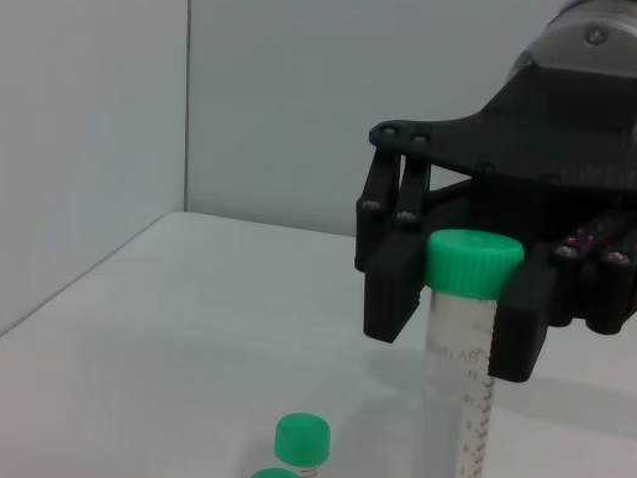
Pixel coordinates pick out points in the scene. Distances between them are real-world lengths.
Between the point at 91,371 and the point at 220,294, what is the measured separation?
0.159m

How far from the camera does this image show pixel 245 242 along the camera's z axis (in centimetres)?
76.4

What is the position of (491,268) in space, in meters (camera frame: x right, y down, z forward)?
(0.046, 0.008, 0.202)

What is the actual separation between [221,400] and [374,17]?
0.426 metres

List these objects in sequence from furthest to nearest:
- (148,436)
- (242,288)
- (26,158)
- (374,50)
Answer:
1. (374,50)
2. (242,288)
3. (26,158)
4. (148,436)

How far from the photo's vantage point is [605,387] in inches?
22.21

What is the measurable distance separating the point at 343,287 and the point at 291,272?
0.053 metres

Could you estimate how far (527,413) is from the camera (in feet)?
1.706

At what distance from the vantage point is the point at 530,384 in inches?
21.91

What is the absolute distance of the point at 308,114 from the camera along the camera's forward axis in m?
0.790

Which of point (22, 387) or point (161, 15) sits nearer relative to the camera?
point (22, 387)

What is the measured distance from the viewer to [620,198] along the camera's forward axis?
0.722 feet

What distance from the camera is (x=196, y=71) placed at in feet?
2.623

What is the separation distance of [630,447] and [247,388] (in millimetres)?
251

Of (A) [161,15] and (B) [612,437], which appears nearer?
(B) [612,437]

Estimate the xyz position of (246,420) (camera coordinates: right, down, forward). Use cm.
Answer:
(-4.6, 11.6, 47.5)

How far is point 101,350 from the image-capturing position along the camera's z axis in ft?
1.761

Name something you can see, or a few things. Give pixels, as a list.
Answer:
- tube [452, 402]
